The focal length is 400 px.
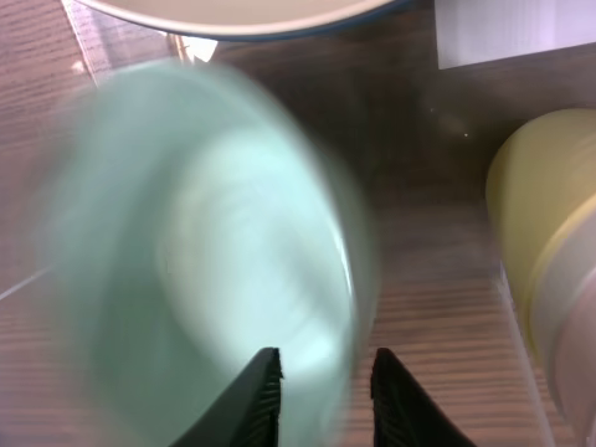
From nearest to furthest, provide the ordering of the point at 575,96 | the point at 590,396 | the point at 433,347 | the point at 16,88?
the point at 590,396
the point at 575,96
the point at 16,88
the point at 433,347

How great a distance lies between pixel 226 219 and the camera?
0.184 metres

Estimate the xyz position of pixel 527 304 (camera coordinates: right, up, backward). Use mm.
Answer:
(57, -20, -96)

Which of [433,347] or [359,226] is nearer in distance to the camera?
[359,226]

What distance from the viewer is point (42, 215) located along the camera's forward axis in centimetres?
22.6

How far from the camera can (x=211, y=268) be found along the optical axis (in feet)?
0.630

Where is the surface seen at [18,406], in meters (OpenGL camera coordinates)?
(-0.208, -0.137, -0.315)

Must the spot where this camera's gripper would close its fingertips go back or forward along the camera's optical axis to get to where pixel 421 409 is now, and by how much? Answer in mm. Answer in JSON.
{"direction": "back", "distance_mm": 32}

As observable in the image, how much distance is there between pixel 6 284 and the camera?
0.256 metres

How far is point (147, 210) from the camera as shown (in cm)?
18.8

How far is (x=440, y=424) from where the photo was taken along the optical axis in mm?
59

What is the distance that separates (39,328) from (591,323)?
301mm

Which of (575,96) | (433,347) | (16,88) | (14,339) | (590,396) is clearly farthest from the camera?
(14,339)

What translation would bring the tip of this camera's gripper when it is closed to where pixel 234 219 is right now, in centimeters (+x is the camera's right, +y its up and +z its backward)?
(-3.5, 3.6, -8.8)

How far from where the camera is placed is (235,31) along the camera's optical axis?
0.323 ft

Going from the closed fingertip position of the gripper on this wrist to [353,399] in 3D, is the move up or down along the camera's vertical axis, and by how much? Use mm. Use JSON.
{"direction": "down", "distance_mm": 78}

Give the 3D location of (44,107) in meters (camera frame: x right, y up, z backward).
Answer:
(-0.118, 0.054, -0.196)

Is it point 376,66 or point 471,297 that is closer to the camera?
point 376,66

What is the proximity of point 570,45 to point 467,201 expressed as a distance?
7.2cm

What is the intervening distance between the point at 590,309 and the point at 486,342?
0.525 feet

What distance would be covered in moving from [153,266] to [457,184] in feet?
0.482

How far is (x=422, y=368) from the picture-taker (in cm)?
23.1

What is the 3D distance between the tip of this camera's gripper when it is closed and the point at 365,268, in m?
0.115

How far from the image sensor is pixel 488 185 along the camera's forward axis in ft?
0.541

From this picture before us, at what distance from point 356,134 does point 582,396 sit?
12.9cm

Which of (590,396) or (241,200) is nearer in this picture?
(590,396)

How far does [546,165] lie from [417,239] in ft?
0.288
